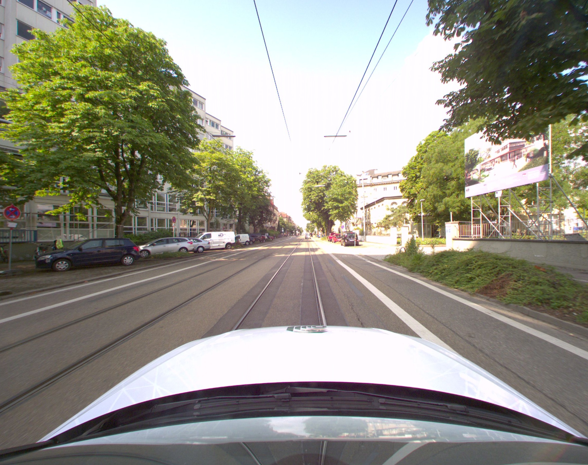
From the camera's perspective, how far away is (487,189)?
500 inches

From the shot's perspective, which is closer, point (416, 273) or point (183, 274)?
point (416, 273)

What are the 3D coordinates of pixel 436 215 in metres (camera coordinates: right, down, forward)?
(18.98, -2.22, 31.71)

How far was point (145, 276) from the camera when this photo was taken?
31.2 ft

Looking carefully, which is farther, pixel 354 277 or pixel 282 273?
pixel 282 273

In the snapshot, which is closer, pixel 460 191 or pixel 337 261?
pixel 337 261

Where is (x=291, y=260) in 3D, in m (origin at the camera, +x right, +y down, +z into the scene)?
(-0.10, 1.55, 13.62)

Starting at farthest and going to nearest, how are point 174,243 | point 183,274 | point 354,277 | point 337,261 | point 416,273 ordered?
point 174,243 → point 337,261 → point 183,274 → point 416,273 → point 354,277

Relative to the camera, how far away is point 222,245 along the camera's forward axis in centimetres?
2704

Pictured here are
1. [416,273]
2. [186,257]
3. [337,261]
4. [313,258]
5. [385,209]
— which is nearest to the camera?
[416,273]

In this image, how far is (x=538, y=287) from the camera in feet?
16.8

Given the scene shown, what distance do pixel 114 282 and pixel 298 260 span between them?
315 inches

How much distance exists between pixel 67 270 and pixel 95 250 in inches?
54.1

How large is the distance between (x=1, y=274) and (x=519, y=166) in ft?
75.6

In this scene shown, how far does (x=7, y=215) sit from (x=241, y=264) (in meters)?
18.8

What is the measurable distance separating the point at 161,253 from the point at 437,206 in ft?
87.1

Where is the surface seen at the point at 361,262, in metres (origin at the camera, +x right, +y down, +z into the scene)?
(3.53, 1.56, 12.55)

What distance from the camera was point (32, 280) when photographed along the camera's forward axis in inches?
365

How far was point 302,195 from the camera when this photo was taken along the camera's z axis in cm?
5999

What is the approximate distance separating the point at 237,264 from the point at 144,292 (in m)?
5.91

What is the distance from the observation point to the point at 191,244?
68.4 ft

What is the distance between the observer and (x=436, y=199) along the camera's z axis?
29.4 metres

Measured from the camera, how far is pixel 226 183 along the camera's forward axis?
88.5 ft
